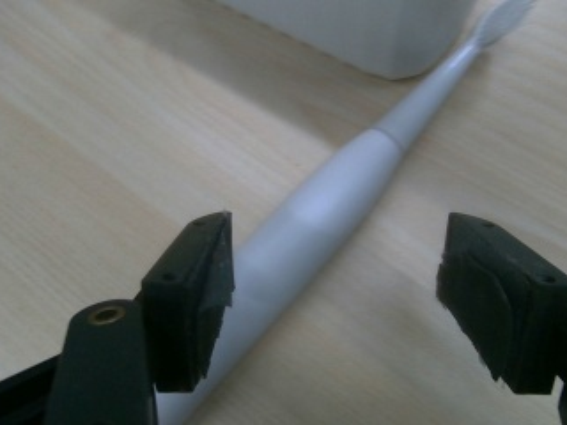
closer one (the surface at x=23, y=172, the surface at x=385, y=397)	surface at x=385, y=397
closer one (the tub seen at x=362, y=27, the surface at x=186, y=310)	surface at x=186, y=310
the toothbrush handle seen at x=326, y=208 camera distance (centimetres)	14.0
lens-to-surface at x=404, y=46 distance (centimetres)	14.0
